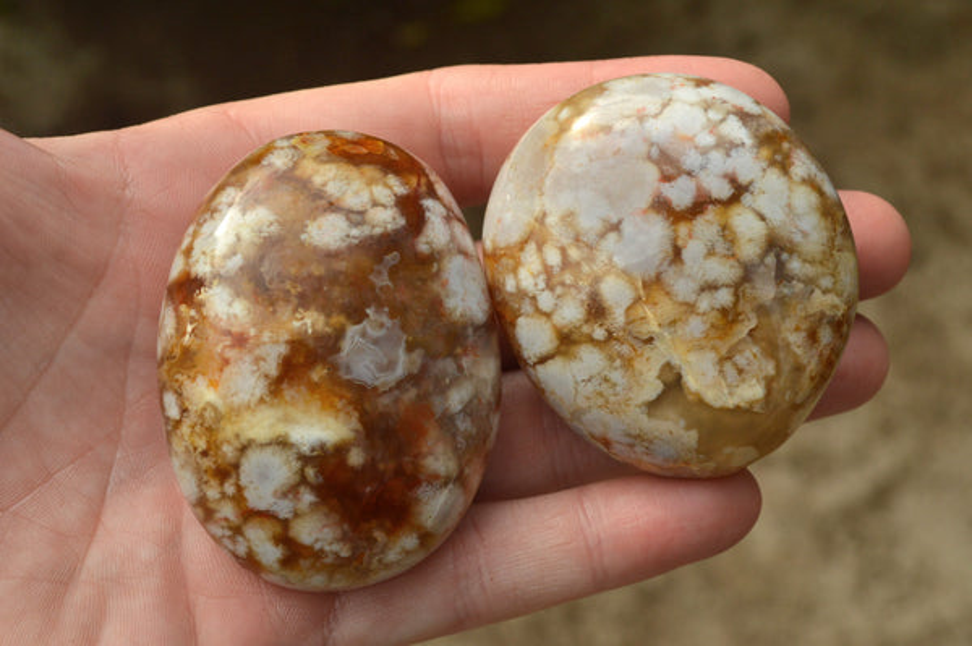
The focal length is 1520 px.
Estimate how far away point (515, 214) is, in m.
0.238
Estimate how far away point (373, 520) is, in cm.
22.7
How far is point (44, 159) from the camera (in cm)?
25.3
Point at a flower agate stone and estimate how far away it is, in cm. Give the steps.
Pixel: (328, 363)
Edges: (328, 133), (331, 586)
Apparent size = √((331 - 328)² + (586 - 133)²) = 453 px
True size ≈ 6.8 cm
Depth = focal length · true size / apparent size = 1520 · 6.8 / 453 = 22.8 cm
